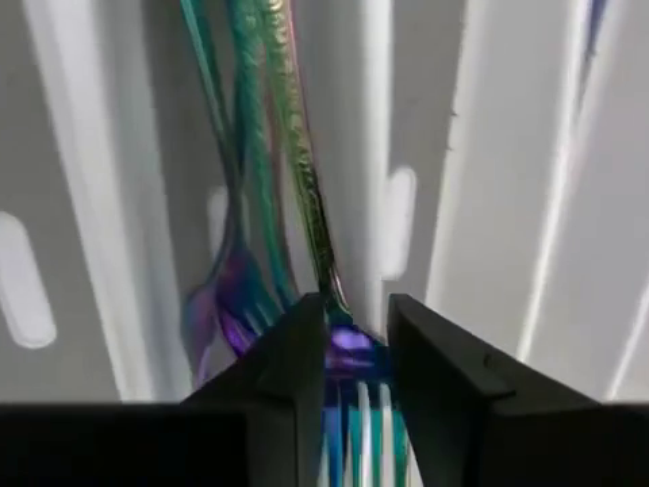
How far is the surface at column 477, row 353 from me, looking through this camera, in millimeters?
73
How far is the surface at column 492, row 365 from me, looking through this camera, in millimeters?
69
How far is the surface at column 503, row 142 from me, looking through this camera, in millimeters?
167
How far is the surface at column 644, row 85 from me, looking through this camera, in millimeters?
173
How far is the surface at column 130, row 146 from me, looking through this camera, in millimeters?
121
